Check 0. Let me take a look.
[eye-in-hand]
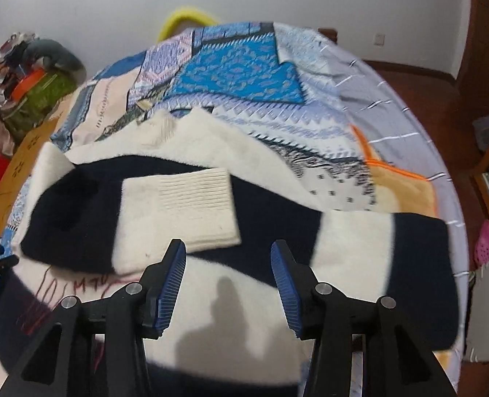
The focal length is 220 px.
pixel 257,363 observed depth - 0.134 m
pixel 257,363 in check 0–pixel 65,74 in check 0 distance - 1.951 m
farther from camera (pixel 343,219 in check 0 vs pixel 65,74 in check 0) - Pixel 65,74 in check 0
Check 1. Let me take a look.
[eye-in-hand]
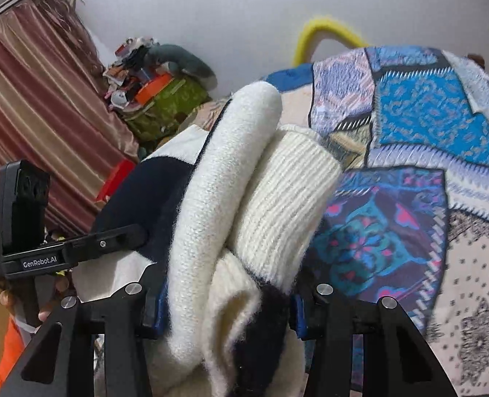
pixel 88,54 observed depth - 1.308 m
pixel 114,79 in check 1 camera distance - 1.443 m
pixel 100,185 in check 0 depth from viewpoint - 0.208 m
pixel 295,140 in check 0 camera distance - 0.284 m
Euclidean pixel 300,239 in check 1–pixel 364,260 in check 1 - 0.160 m
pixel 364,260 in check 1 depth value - 0.204 m
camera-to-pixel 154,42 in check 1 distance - 1.343 m
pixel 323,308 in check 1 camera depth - 0.073 m
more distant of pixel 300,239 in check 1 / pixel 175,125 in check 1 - Pixel 175,125 in check 1
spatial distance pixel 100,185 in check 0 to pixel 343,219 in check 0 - 0.264 m
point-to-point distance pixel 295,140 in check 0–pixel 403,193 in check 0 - 0.165 m
